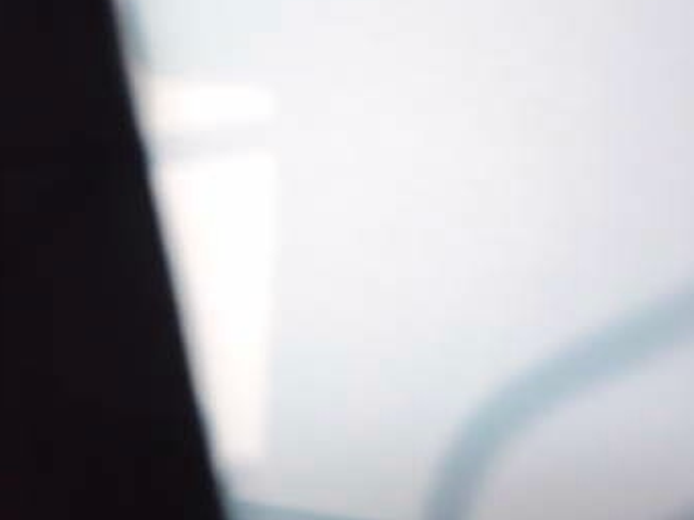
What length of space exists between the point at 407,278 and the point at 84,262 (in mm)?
46

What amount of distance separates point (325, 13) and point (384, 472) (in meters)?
0.05

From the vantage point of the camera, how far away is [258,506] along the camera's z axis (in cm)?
11.2

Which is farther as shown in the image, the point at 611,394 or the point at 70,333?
the point at 70,333

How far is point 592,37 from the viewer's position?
8.0 cm

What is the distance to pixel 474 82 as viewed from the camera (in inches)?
3.38

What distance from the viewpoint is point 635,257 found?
8.2 cm

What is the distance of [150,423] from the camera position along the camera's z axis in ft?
0.39

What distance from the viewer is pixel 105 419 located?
12.1 cm

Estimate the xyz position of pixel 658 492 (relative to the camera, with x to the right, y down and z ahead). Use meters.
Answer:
(0.028, 0.021, 0.086)

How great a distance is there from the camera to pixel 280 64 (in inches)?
3.75

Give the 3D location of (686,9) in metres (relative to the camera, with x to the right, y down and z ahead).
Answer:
(0.027, -0.020, 0.076)

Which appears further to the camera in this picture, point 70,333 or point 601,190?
point 70,333

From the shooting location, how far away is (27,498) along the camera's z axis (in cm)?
13.4

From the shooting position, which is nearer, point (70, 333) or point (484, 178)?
point (484, 178)

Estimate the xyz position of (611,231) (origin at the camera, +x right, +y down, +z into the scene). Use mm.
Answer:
(23, -2, 83)

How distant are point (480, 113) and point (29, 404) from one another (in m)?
0.08

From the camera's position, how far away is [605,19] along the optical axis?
7.9 centimetres

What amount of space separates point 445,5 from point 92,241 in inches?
2.16
